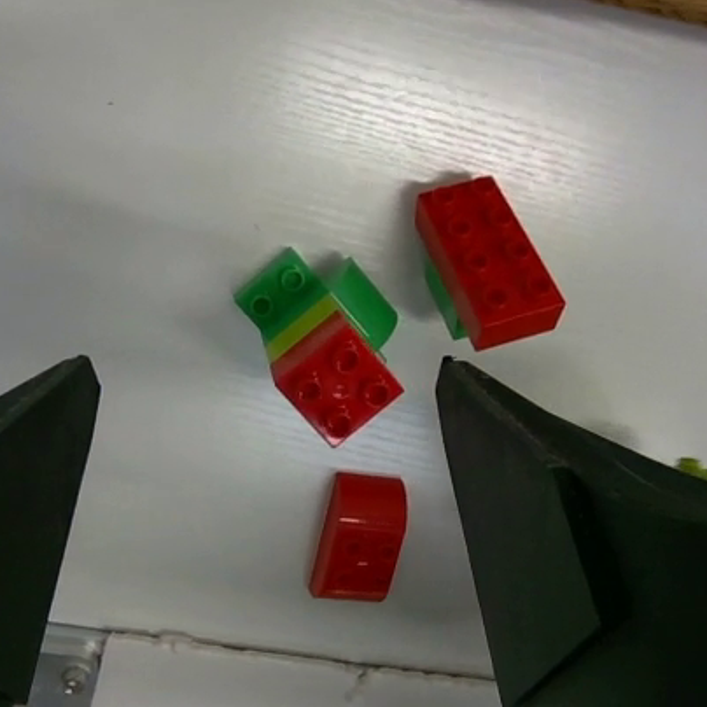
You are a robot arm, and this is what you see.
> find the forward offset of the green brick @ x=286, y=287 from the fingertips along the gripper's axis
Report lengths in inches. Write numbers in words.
four inches
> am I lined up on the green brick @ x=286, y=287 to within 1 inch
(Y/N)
N
